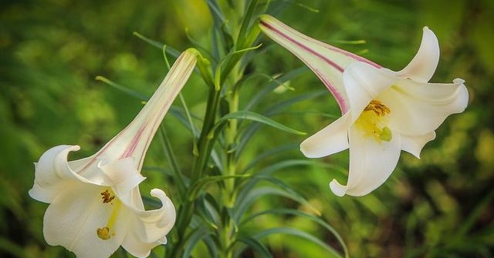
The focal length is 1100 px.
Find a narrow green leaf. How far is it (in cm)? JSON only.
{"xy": [258, 119], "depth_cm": 77.9}
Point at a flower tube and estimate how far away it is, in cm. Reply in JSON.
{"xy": [373, 105], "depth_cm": 80.0}
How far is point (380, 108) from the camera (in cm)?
80.1
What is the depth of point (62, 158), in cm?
72.2
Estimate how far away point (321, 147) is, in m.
0.737
